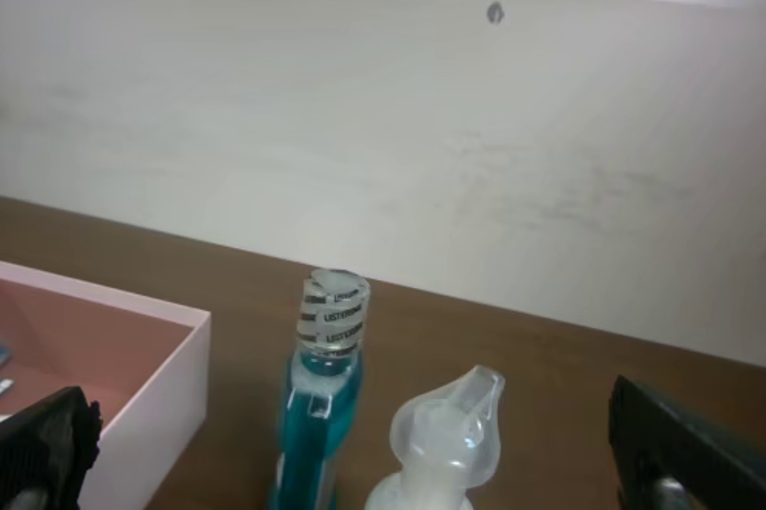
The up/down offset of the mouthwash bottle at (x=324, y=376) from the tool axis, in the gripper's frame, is 9 centimetres down.
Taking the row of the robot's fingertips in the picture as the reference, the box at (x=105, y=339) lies above it.
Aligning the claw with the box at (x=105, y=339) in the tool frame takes 17 centimetres left and 16 centimetres down.
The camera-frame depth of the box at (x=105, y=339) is 37 centimetres.
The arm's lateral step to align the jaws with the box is 17 centimetres left.
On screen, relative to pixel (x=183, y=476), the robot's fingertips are higher.
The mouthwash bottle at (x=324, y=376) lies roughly 14 centimetres from the fingertips.
